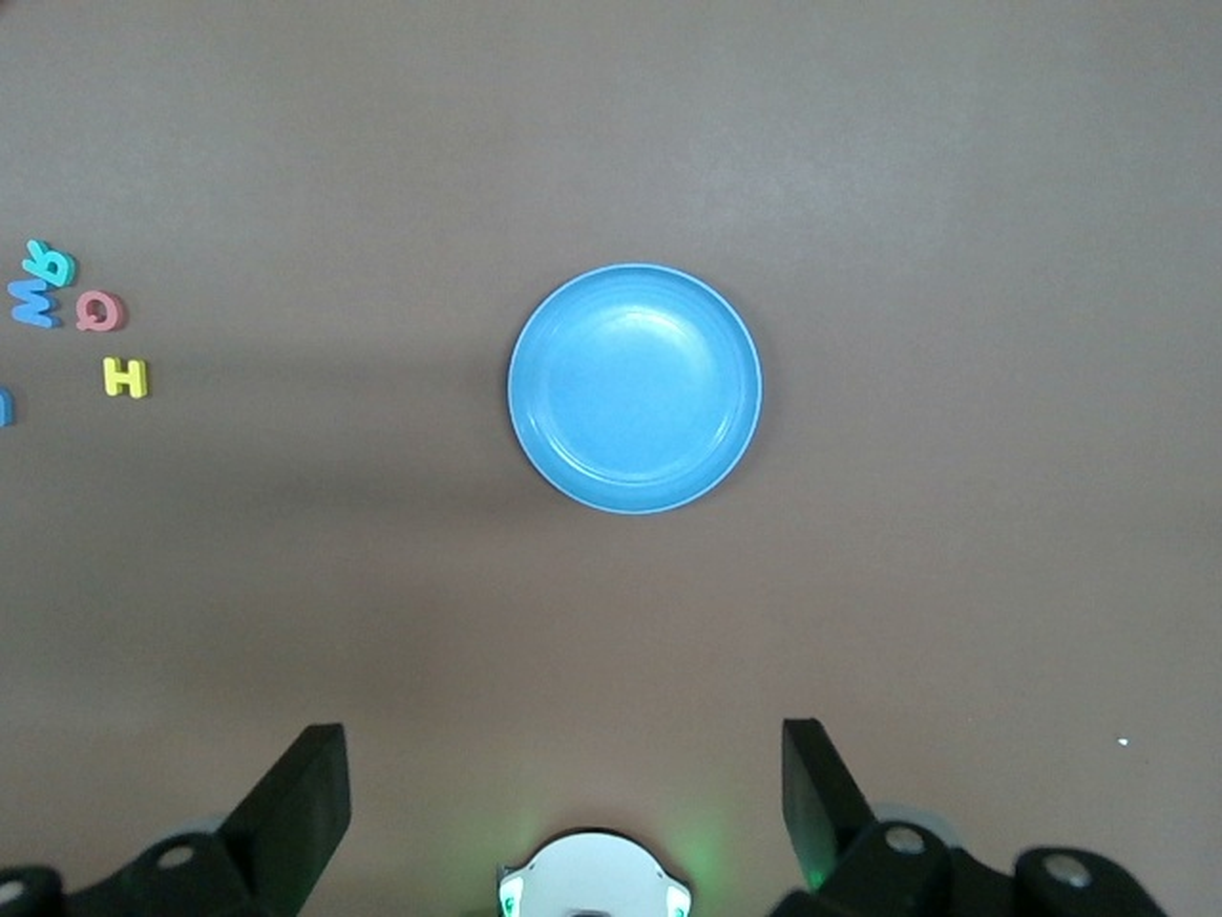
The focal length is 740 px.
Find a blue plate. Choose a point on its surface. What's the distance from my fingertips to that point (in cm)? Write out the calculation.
Where the fingertips would meet: pixel (566, 730), depth ≈ 16.4 cm
Blue plate: pixel (634, 367), depth ≈ 58.9 cm
Forward = object depth - fingertip depth = 58.9 - 16.4 = 42.5 cm
Right of the fingertips ≈ 2.7 cm
Down from the fingertips ≈ -13.4 cm
Distance = √(forward² + right² + down²) = √(42.5² + 2.7² + (-13.4)²) = 44.6 cm
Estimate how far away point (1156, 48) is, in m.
0.522
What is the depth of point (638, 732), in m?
0.683
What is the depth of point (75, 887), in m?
0.749
